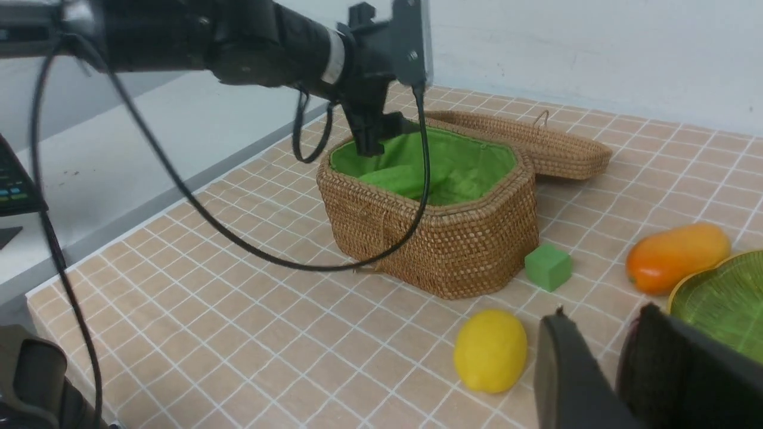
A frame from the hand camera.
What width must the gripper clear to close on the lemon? about 6.6 centimeters
